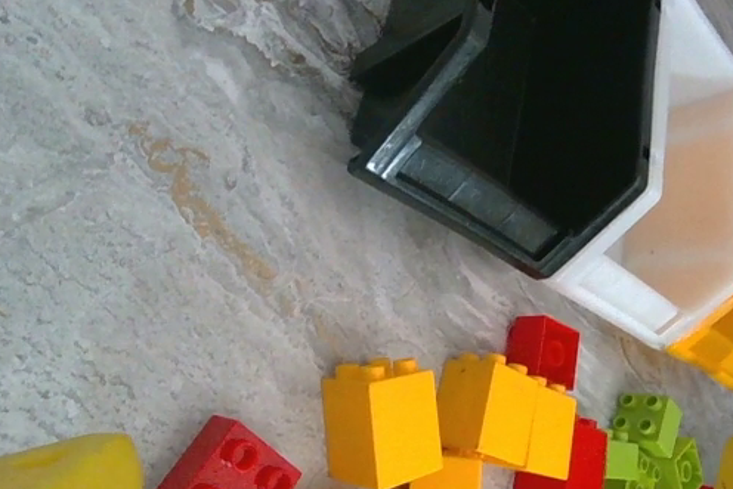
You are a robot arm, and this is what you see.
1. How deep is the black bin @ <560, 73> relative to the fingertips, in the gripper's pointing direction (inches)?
About 10.3 in.
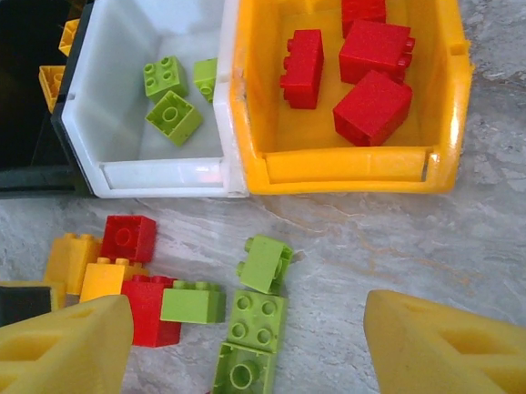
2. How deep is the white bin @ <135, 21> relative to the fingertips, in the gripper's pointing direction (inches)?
About 10.4 in.
